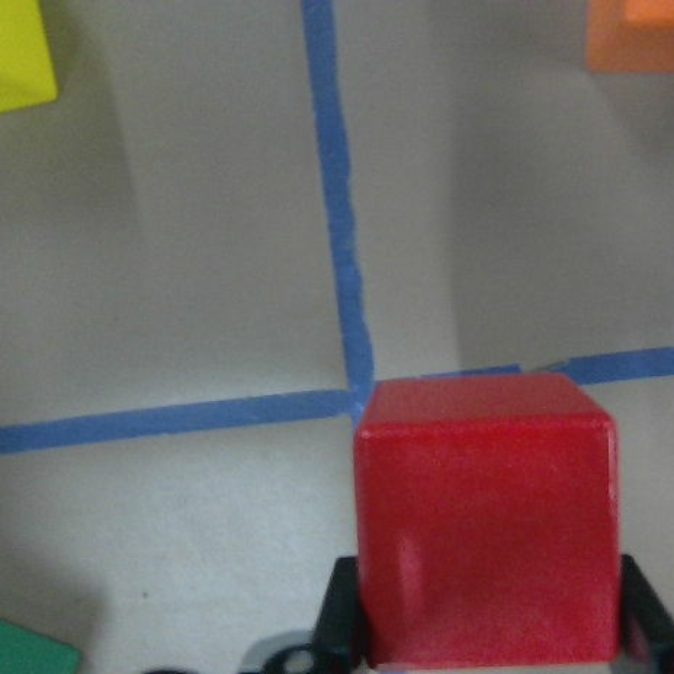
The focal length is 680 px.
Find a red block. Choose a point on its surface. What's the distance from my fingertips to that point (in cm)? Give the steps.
Where the fingertips would meet: at (482, 591), depth: about 16.0 cm
Red block: at (485, 475), depth: about 12.7 cm
Forward = object depth - fingertip depth = 12.7 - 16.0 = -3.3 cm
Right of the fingertips: about -0.2 cm
Down from the fingertips: about -3.4 cm
Straight-line distance = sqrt(forward^2 + right^2 + down^2) = sqrt((-3.3)^2 + (-0.2)^2 + (-3.4)^2) = 4.7 cm
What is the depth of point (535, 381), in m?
0.162
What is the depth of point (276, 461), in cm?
23.7
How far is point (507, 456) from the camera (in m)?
0.126
